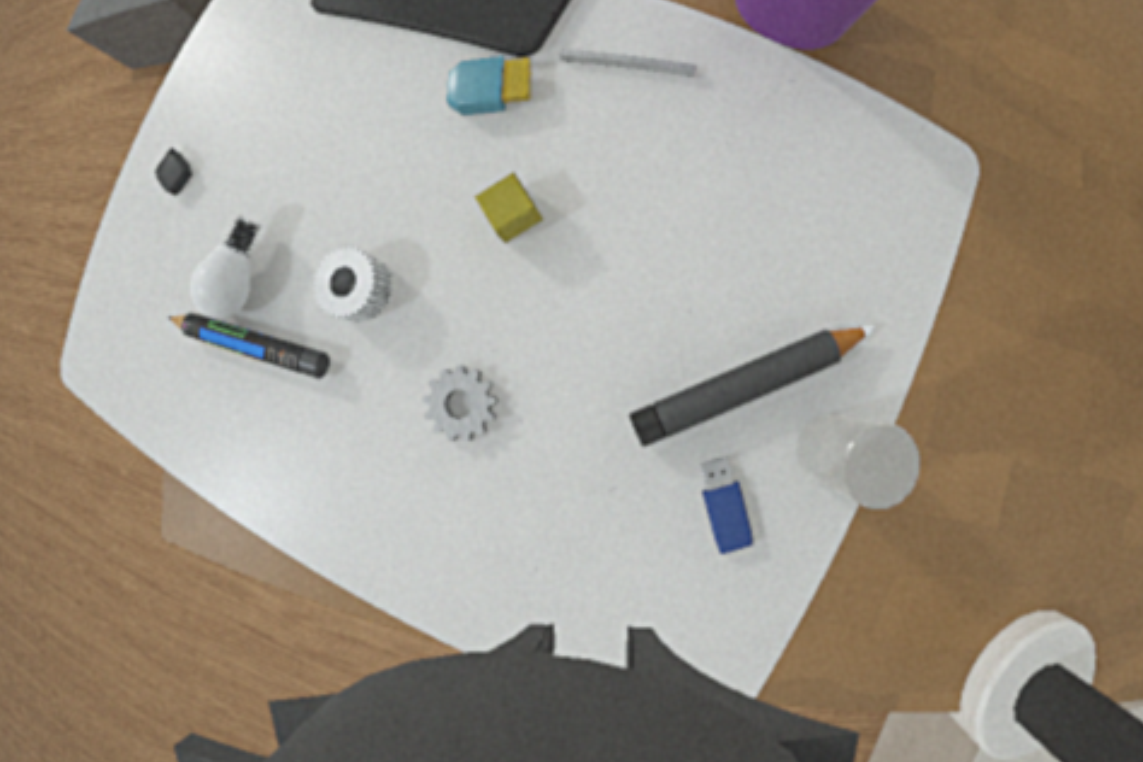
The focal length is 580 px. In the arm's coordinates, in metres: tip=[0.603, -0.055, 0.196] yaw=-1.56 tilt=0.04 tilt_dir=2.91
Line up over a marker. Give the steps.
Marker: pixel (743, 384)
Going straight down, the gripper lands at: (610, 532)
Gap right in the image ≈ 0.055 m
Gap up in the image ≈ 0.067 m
Image right, in the arm's axes = (cos(yaw), sin(yaw)) = (cos(-1.56), sin(-1.56)) = (0.011, -1.000)
Image up, in the arm's axes = (-sin(yaw), cos(yaw)) = (1.000, 0.011)
Move = gap right × image right + gap up × image up = 0.055 × (0.011, -1.000) + 0.067 × (1.000, 0.011) = (0.068, -0.054) m
New position = tip + move = (0.603, -0.055) + (0.068, -0.054) = (0.671, -0.109) m
Length of the move = √(0.068² + (-0.054)²) = 0.087 m
Lined up before the move (within 0.02 m)? 0.087 ≥ 0.02, so no
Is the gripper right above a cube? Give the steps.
Cube: pixel (507, 208)
Going straight down, the gripper lands at: (610, 532)
Gap right in the image ≈ -0.044 m
Gap up in the image ≈ 0.140 m
Image right, in the arm's axes = (cos(yaw), sin(yaw)) = (cos(-1.56), sin(-1.56)) = (0.011, -1.000)
Image up, in the arm's axes = (-sin(yaw), cos(yaw)) = (1.000, 0.011)
Move = gap right × image right + gap up × image up = -0.044 × (0.011, -1.000) + 0.140 × (1.000, 0.011) = (0.140, 0.046) m
New position = tip + move = (0.603, -0.055) + (0.140, 0.046) = (0.743, -0.009) m
Length of the move = √(0.140² + 0.046²) = 0.147 m
Lined up (within 0.02 m)? 0.147 ≥ 0.02, so no
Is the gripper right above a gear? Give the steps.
Gear: pixel (444, 413)
Going straight down, the gripper lands at: (610, 532)
Gap right in the image ≈ -0.074 m
Gap up in the image ≈ 0.053 m
Image right, in the arm's axes = (cos(yaw), sin(yaw)) = (cos(-1.56), sin(-1.56)) = (0.011, -1.000)
Image up, in the arm's axes = (-sin(yaw), cos(yaw)) = (1.000, 0.011)
Move = gap right × image right + gap up × image up = -0.074 × (0.011, -1.000) + 0.053 × (1.000, 0.011) = (0.052, 0.075) m
New position = tip + move = (0.603, -0.055) + (0.052, 0.075) = (0.655, 0.020) m
Length of the move = √(0.052² + 0.075²) = 0.091 m
Lined up (within 0.02 m)? 0.091 ≥ 0.02, so no
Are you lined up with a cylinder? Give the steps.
Cylinder: pixel (859, 459)
Going straight down, the gripper lands at: (610, 532)
Gap right in the image ≈ 0.088 m
Gap up in the image ≈ 0.042 m
Image right, in the arm's axes = (cos(yaw), sin(yaw)) = (cos(-1.56), sin(-1.56)) = (0.011, -1.000)
Image up, in the arm's axes = (-sin(yaw), cos(yaw)) = (1.000, 0.011)
Move = gap right × image right + gap up × image up = 0.088 × (0.011, -1.000) + 0.042 × (1.000, 0.011) = (0.043, -0.088) m
New position = tip + move = (0.603, -0.055) + (0.043, -0.088) = (0.646, -0.143) m
Length of the move = √(0.043² + (-0.088)²) = 0.098 m
Lined up (within 0.02 m)? 0.098 ≥ 0.02, so no
